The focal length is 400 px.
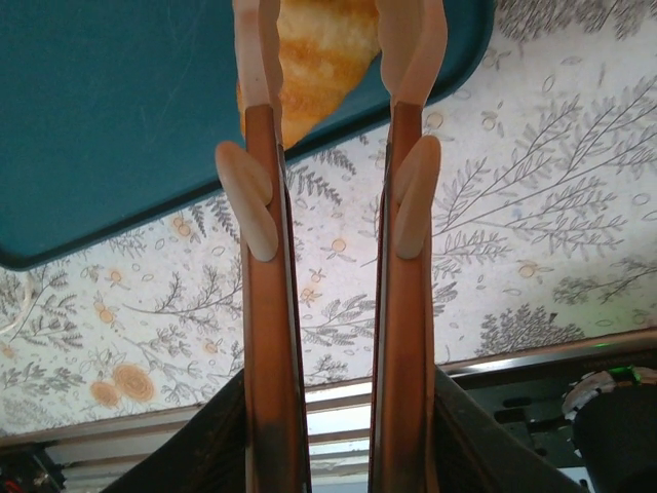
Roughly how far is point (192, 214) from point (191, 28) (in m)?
0.107

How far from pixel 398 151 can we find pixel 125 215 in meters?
0.236

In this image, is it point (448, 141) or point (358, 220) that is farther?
point (358, 220)

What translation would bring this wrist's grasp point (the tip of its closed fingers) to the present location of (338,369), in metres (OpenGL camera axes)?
(0.004, -0.050, -0.180)

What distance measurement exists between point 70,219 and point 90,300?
6.9 cm

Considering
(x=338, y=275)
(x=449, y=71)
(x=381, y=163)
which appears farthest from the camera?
(x=338, y=275)

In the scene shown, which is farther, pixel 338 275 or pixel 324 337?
pixel 324 337

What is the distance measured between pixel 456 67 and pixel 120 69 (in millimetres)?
185

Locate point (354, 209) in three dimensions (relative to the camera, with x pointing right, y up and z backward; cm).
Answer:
(1.4, 2.4, -22.9)

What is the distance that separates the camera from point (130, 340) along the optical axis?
318 mm

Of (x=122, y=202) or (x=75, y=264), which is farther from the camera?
(x=75, y=264)

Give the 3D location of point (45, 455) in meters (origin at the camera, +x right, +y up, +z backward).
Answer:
(-0.293, -0.211, -0.407)

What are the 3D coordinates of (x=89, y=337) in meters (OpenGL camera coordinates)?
(-0.200, -0.072, -0.329)

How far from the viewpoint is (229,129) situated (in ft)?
0.737

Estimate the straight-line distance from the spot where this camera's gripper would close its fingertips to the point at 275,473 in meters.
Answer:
0.028

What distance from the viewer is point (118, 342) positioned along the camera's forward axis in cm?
32.2

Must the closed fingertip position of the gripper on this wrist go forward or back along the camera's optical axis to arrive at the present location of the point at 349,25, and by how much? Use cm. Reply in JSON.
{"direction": "forward", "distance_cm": 6.1}

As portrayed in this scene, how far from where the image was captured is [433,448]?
7.5 centimetres

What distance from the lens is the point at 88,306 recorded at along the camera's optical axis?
12.43 inches

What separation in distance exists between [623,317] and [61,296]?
0.391m

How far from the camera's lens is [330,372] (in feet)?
0.917

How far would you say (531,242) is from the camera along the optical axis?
0.695 feet

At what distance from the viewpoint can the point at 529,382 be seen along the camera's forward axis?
234 millimetres

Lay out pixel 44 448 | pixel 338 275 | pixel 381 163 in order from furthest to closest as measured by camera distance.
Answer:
pixel 44 448, pixel 338 275, pixel 381 163

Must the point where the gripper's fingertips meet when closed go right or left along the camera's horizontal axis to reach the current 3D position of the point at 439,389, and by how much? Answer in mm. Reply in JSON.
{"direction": "right", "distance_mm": 19}

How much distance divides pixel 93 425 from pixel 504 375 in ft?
1.202

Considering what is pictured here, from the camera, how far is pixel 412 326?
7.7 centimetres
